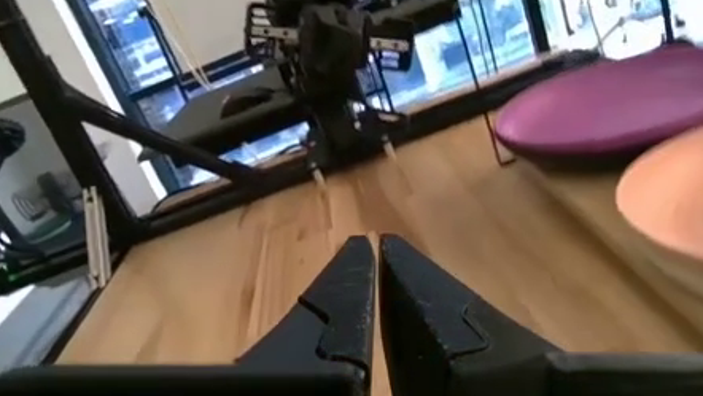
Quick check: how far is point <581, 231> from point <134, 15> in feet?

approximately 11.2 ft

What distance separates point <675, 85> from the camera in feet?

approximately 1.5 ft

Straight-line distance, point <59, 19> to point <415, 326> in feet?

approximately 12.1 ft

Depth check: which is nearer the camera, point <59, 19> or point <581, 231>?

point <581, 231>

How far away from the viewer does point <155, 72> sit in feet?

approximately 11.0 ft

Compute the depth of point <201, 56> in camera coordinates. In feet, please.

approximately 10.1 ft

I want to know how far point <134, 15> is from the camera. In feet, please.

approximately 10.5 ft

